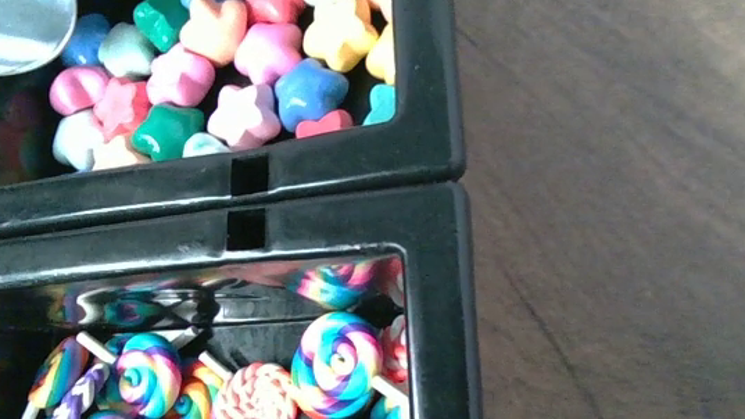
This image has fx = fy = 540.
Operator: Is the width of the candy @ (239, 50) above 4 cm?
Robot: no
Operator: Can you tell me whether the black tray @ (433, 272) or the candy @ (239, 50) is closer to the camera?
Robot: the black tray
